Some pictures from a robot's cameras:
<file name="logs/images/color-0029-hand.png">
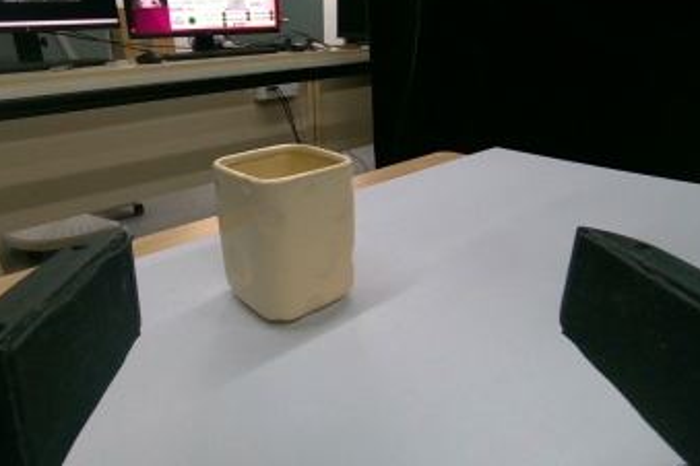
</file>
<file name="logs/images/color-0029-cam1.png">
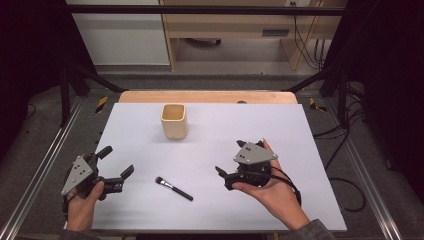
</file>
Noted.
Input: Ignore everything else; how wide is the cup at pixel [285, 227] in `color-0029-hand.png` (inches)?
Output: 3.8 inches
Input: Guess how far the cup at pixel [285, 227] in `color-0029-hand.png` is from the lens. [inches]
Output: 11.1 inches
